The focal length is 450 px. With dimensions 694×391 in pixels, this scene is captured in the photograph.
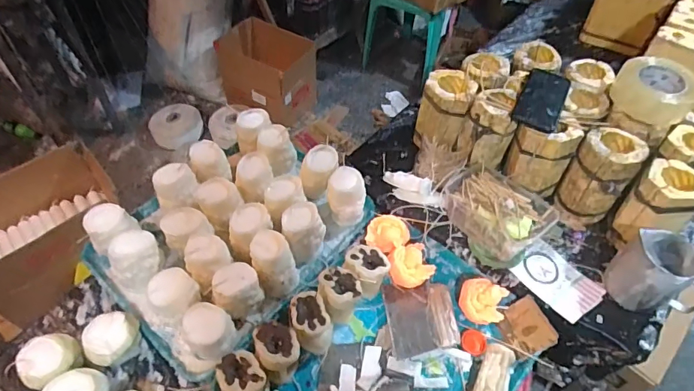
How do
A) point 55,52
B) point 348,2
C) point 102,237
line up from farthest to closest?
point 348,2
point 55,52
point 102,237

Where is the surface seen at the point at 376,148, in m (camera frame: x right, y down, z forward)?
(0.060, -0.094, 0.907)

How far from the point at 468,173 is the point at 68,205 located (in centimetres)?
115.2

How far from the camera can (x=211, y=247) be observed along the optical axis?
72.3cm

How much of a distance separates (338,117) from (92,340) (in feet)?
5.128

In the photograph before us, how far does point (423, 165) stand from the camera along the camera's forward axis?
32.05 inches

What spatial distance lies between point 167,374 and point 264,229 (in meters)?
0.260

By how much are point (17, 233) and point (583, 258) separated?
1.408 meters

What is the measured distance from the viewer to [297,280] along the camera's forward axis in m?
0.757

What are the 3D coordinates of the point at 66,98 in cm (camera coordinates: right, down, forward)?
(-119.1, -41.3, 191.4)

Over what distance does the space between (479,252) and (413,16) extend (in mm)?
1898

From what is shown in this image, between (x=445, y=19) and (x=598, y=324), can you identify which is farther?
(x=445, y=19)

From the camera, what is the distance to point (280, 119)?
196.1 cm

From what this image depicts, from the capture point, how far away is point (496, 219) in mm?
714

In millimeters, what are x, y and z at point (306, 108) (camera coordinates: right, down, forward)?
(-180, -389, 2022)

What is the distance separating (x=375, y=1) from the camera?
7.505 ft

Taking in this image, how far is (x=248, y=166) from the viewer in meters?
0.801

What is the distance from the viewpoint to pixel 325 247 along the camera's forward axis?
818mm

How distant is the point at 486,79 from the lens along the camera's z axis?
831 millimetres

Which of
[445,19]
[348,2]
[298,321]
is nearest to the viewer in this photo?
[298,321]

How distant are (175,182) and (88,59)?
1.381m

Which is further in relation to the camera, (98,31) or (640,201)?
(98,31)

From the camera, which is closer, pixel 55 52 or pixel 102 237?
pixel 102 237
